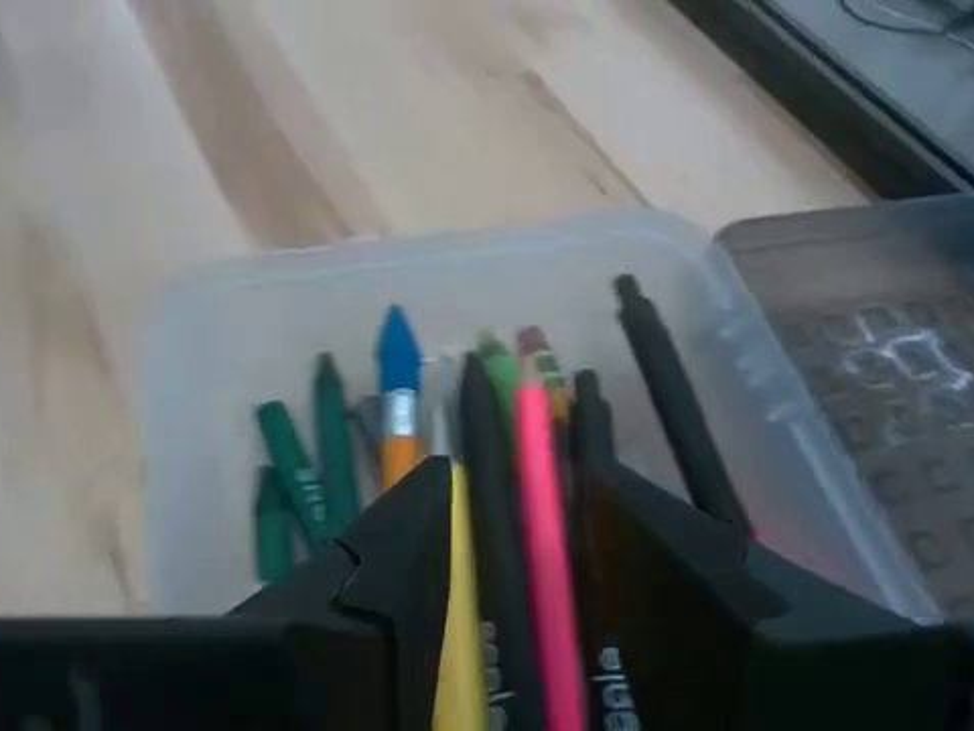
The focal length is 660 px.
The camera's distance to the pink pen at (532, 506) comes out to 13 centimetres.
